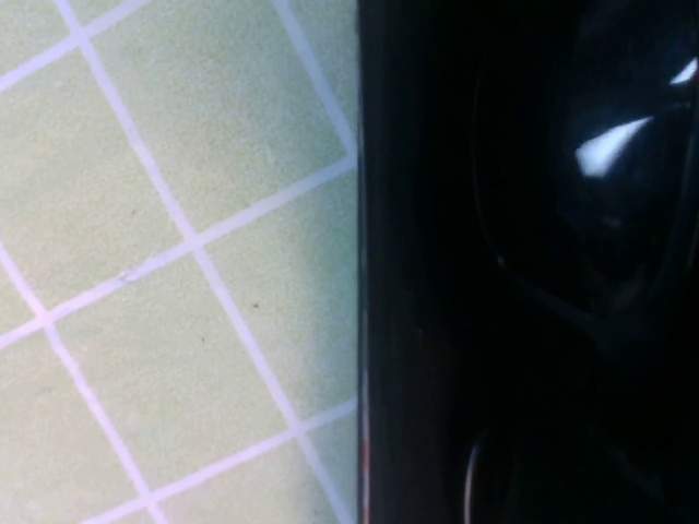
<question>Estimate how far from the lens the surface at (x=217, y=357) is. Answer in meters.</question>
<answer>I'd estimate 0.15 m.</answer>
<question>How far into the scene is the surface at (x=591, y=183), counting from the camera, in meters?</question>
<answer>Depth: 0.12 m.</answer>
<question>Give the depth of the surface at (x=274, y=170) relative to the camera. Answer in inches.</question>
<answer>The surface at (x=274, y=170) sits about 5 in away.</answer>
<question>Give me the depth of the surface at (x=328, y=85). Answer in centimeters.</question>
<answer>It's 13 cm away.</answer>
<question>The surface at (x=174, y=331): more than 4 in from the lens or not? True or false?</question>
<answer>true</answer>
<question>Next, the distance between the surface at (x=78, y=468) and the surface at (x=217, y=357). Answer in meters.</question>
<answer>~0.04 m</answer>
